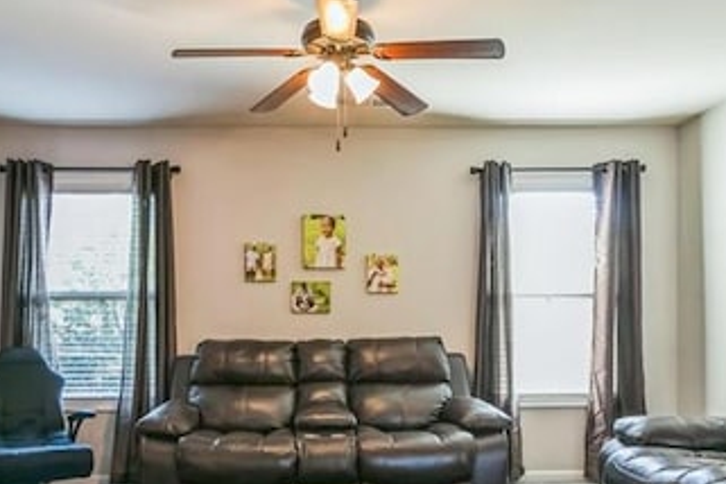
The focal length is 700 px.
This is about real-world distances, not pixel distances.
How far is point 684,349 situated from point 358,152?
2.86 metres

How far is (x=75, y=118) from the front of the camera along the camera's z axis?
16.6ft

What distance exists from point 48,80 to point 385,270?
256 centimetres

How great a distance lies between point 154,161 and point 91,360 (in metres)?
1.54

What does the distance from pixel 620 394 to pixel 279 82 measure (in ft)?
10.7

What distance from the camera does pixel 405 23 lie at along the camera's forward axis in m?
3.54

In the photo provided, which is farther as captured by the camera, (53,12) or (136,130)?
(136,130)

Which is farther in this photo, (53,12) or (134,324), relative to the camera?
(134,324)

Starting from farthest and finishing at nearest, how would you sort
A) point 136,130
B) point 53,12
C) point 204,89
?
point 136,130 → point 204,89 → point 53,12

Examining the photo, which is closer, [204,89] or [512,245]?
[204,89]

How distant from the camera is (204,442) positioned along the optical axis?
12.8 feet

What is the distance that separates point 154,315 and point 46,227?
101 centimetres

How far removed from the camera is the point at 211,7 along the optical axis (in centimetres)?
330

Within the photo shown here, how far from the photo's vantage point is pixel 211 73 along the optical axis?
4.14 m

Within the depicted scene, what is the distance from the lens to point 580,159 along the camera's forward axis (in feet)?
17.8

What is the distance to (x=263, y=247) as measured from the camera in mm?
5219

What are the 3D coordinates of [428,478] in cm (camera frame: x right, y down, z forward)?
(37, 134, 386)

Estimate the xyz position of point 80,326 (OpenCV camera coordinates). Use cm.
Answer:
(-209, 64, 508)

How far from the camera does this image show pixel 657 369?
5281 millimetres

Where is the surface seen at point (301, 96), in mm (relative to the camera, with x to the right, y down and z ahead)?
(-390, -899, 4526)

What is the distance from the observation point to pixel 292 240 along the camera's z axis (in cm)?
525

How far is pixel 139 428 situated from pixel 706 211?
417 cm

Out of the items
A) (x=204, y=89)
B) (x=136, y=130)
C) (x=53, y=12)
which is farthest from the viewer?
(x=136, y=130)
